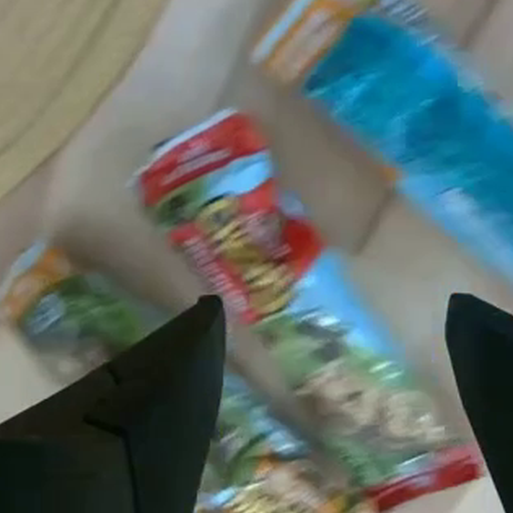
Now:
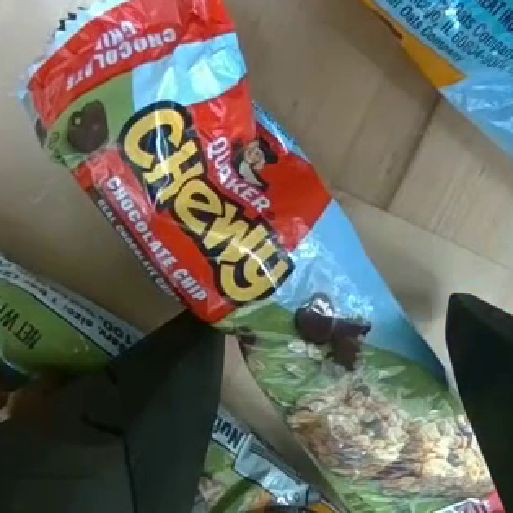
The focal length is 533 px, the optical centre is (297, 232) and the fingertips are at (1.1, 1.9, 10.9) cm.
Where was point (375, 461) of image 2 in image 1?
[354, 424]
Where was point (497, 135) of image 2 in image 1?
[429, 212]
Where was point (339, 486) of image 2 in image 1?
[329, 441]
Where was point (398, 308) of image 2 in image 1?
[368, 318]
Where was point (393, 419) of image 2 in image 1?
[366, 393]
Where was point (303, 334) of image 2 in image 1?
[306, 334]
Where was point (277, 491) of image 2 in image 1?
[280, 445]
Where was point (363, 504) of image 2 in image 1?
[348, 456]
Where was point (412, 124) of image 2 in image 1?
[376, 200]
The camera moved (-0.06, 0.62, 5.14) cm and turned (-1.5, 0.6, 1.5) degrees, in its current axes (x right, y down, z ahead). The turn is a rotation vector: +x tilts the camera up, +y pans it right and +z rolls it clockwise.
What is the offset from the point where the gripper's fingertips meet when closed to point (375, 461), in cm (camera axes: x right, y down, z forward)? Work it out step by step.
Same point in image 1: (354, 424)
Lens distortion: small
Corrected for the turn = (354, 424) rotated by (1.5, -0.6, -1.5) degrees = (353, 407)
Shift in y = 407 - 461 = -54 px
Pixels from centre = 407 - 232 = 175 px
Depth = (focal length * move down - pixels from centre * move ahead) / shift = (533 * 0.62 - 175 * 5.14) / (-54) = (330.46 - 899.5) / (-54) = -569.04 / (-54) = 10.5 cm
Right of the camera = (x - centre x) * depth / focal length = (375 - 297) * 10.5 / 533 = 1.5 cm
Down from the camera = (y - centre y) * depth / focal length = (461 - 232) * 10.5 / 533 = 4.5 cm
From the fingertips = (right, down, depth) - fingertips = (1.5, 4.5, 10.5) - (1.1, 1.9, 10.9) = (0.4, 2.6, -0.4) cm
Would closing now pinch that exact spot? no
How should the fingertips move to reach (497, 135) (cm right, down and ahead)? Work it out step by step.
Same point in image 1: (429, 212)
Lens distortion: small
Corrected for the turn = (429, 212) rotated by (1.5, -0.6, -1.5) degrees = (423, 195)
Shift in x = 423 - 497 = -74 px
Pixels from centre = 423 - 297 = 126 px
Depth = (focal length * move right - pixels from centre * move ahead) / shift = (533 * (-0.06) - 126 * 5.14) / (-74) = (-31.98 - 647.64) / (-74) = -679.62 / (-74) = 9.2 cm
Right of the camera = (x - centre x) * depth / focal length = (497 - 297) * 9.2 / 533 = 3.5 cm
Down from the camera = (y - centre y) * depth / focal length = (135 - 232) * 9.2 / 533 = -1.7 cm
From the fingertips = (right, down, depth) - fingertips = (3.5, -1.7, 9.2) - (1.1, 1.9, 10.9) = (2.4, -3.6, -1.7) cm
Would closing now pinch that exact spot? no
